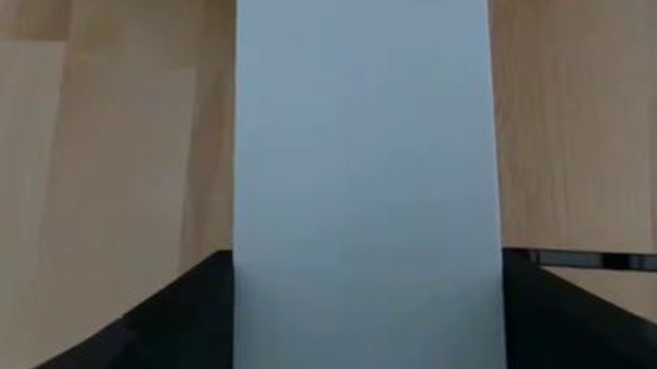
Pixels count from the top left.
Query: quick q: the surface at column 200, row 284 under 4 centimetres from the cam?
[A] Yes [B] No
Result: [B] No
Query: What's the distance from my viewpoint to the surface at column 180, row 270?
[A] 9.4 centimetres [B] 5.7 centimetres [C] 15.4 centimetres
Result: [C] 15.4 centimetres
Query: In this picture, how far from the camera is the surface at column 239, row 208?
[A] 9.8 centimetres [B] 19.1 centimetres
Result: [A] 9.8 centimetres
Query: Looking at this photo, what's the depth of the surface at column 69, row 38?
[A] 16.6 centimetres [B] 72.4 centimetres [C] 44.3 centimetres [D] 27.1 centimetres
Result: [A] 16.6 centimetres
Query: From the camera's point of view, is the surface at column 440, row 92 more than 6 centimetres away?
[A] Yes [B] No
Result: [A] Yes
